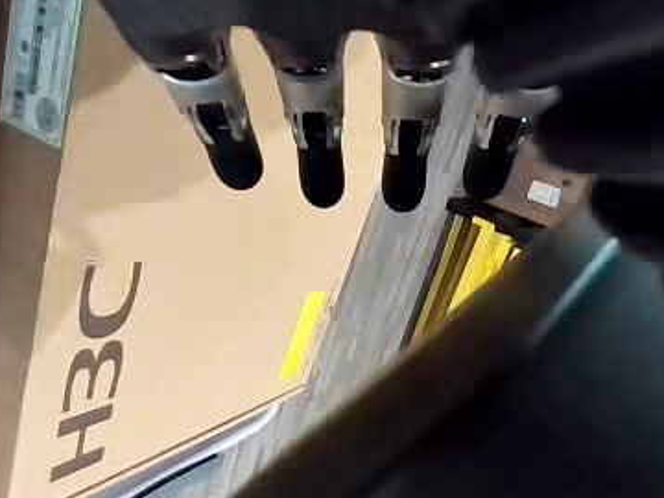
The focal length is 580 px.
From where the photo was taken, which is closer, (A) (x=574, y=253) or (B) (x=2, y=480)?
(A) (x=574, y=253)

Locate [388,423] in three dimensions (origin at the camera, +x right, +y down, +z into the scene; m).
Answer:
(0.014, 0.042, 0.133)

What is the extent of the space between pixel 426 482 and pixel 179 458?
0.40 meters

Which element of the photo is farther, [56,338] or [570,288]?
[56,338]

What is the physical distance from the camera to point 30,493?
13.58 inches

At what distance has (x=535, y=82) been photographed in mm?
101

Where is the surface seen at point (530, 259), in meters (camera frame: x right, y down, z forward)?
(0.062, 0.003, 0.177)

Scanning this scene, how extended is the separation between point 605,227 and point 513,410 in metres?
0.05

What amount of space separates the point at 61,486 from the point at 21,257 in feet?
0.54

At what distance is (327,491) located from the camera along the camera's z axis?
12.1 centimetres

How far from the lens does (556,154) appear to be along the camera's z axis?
0.371ft

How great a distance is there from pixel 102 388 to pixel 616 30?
0.35m

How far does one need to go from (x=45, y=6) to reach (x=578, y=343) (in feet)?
0.82

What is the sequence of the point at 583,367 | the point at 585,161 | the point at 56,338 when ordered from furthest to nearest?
the point at 56,338, the point at 583,367, the point at 585,161

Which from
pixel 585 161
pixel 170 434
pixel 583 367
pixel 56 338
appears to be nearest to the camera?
pixel 585 161

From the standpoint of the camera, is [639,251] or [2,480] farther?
[2,480]

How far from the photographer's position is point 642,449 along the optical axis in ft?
0.46

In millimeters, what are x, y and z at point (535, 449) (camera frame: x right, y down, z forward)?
(50, 49, 132)

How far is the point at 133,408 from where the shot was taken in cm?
39.1

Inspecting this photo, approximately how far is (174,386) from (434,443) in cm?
32.5

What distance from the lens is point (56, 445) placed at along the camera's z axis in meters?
0.35

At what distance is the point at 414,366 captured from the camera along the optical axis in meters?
0.15

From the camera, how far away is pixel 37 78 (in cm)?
27.2
